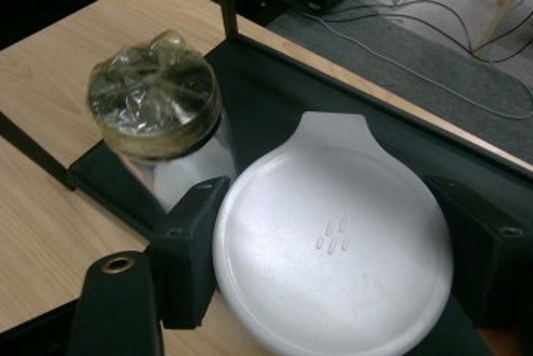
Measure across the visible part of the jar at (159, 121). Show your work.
Real size ≈ 5.3 cm
Endpoints: (110, 146), (220, 92)
Apparent size = √((220 − 110)² + (146 − 92)²) = 123 px
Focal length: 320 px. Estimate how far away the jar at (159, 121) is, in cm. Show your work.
Distance = focal length × real size / apparent size = 320 × 5.3 / 123 = 13.8 cm
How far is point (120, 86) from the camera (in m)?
0.132
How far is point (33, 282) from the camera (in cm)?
20.9
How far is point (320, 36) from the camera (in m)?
1.332
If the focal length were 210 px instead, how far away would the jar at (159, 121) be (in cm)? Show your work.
Distance = focal length × real size / apparent size = 210 × 5.3 / 123 = 9.0 cm
